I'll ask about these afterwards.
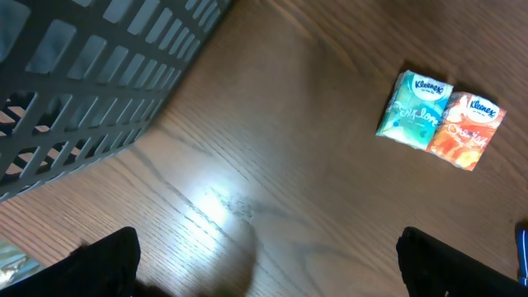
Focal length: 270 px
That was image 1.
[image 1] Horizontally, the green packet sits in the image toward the right.
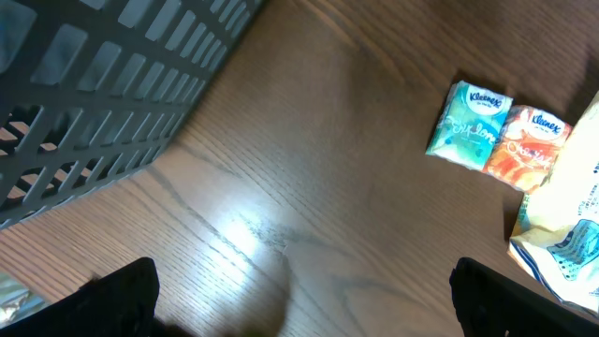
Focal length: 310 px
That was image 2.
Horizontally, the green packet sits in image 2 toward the left.
